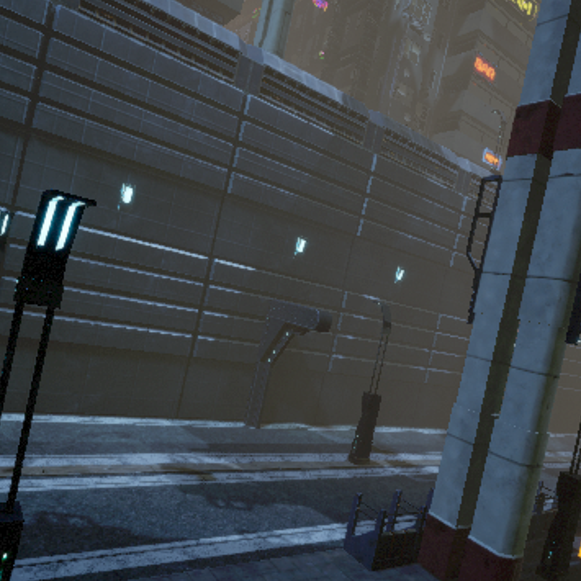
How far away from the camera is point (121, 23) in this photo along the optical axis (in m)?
18.0

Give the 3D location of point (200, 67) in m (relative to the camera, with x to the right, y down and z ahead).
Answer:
(-2.90, -7.54, 19.09)

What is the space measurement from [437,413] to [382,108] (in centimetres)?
2125

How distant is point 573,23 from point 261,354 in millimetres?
14482

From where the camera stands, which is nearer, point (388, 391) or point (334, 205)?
point (334, 205)

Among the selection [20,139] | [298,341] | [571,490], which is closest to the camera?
[571,490]

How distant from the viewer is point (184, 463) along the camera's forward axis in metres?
14.9

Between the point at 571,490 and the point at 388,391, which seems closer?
the point at 571,490

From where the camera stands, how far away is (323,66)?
135 feet

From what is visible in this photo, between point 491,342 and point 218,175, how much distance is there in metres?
12.1

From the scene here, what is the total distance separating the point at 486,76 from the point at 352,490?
34839 millimetres

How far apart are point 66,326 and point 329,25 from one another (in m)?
37.0

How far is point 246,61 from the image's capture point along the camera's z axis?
19.8 metres

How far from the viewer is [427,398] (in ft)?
84.7

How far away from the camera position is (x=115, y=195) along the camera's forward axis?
17.9 metres

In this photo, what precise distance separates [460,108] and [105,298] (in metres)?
30.4

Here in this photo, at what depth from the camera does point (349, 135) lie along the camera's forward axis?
73.8ft

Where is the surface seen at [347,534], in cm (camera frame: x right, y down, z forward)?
(129, 538, 1114)

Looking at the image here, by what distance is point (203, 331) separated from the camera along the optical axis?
19451 millimetres

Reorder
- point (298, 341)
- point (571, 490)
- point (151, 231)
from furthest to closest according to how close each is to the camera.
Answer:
point (298, 341), point (151, 231), point (571, 490)

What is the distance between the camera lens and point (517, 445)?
30.6 feet

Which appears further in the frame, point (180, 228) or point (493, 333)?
point (180, 228)

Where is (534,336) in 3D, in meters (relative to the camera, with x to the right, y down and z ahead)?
(4.75, 0.90, 9.54)
